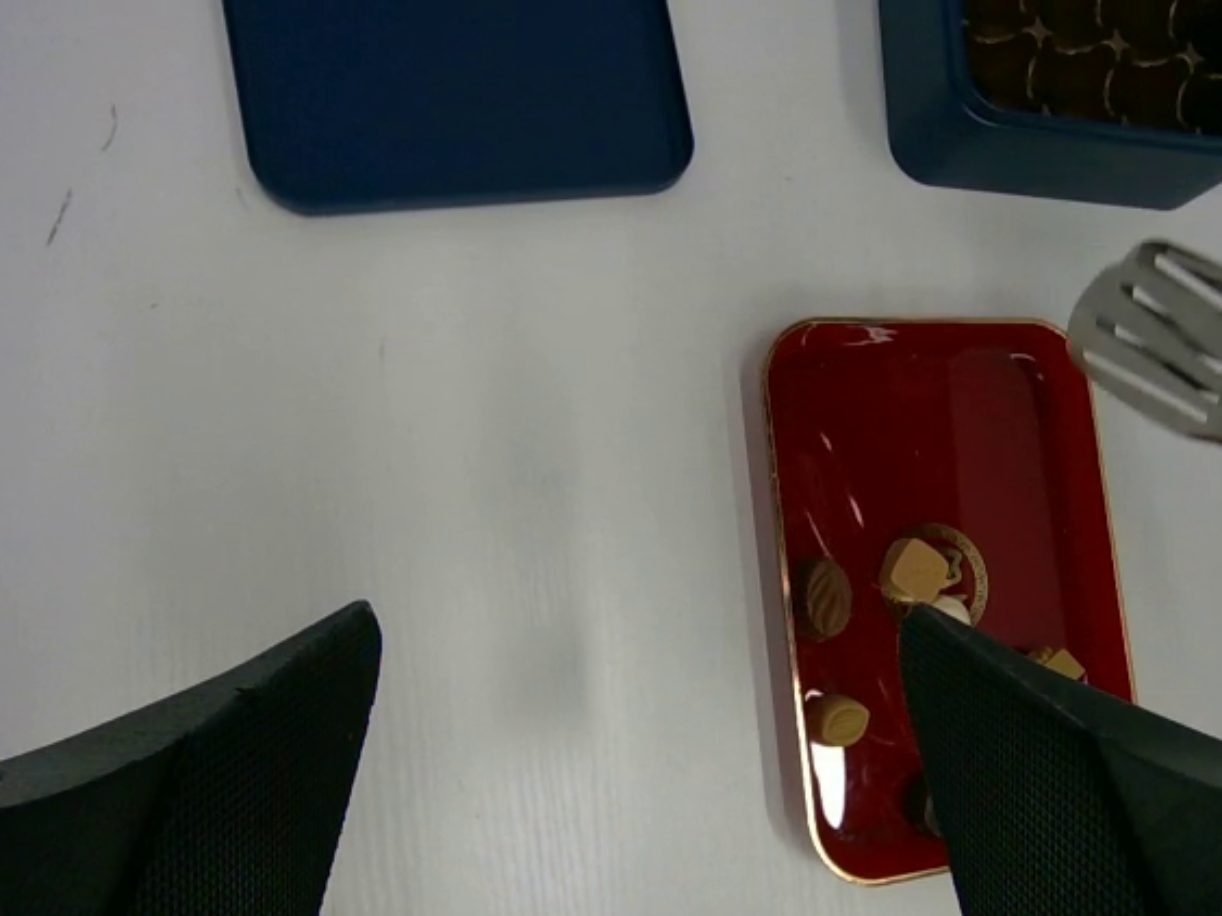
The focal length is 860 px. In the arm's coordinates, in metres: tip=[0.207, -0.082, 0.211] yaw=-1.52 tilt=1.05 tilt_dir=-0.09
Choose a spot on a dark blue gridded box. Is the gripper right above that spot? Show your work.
Dark blue gridded box: pixel (1125, 103)
Spot straight below the gripper: (528, 648)
Offset right in the picture ≈ 0.268 m
Offset up in the picture ≈ 0.252 m
Picture right, in the arm's axes = (cos(yaw), sin(yaw)) = (cos(-1.52), sin(-1.52)) = (0.051, -0.999)
Picture up, in the arm's axes = (-sin(yaw), cos(yaw)) = (0.999, 0.051)
Move = offset right * picture right + offset up * picture up = 0.268 * (0.051, -0.999) + 0.252 * (0.999, 0.051) = (0.265, -0.255) m
Target = tip + move = (0.207, -0.082) + (0.265, -0.255) = (0.472, -0.337) m
Distance to move = sqrt(0.265^2 + (-0.255)^2) = 0.368 m
Lined up (within 0.02 m)? 0.368 >= 0.02, so no
